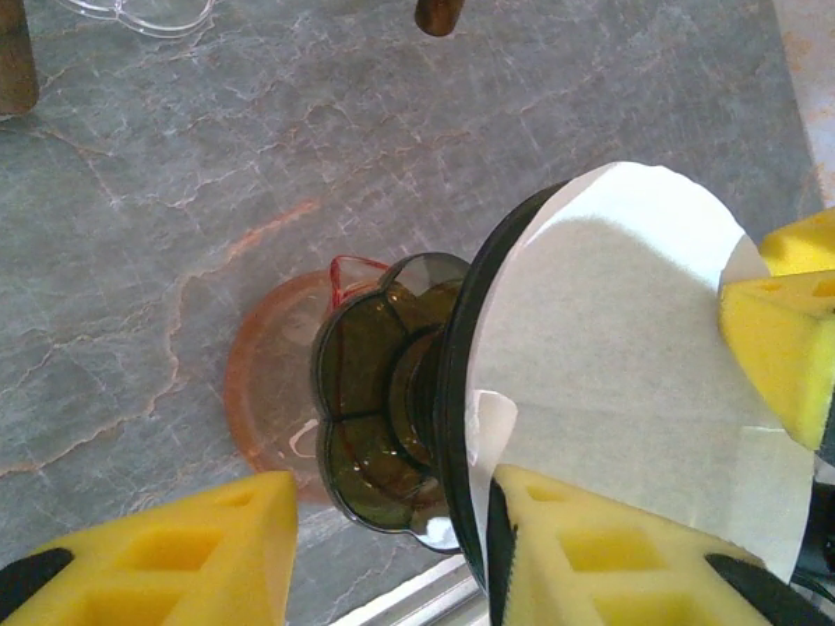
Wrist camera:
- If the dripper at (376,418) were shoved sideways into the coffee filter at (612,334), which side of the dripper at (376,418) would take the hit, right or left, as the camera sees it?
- Right
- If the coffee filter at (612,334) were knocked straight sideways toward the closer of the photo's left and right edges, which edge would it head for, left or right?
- Right
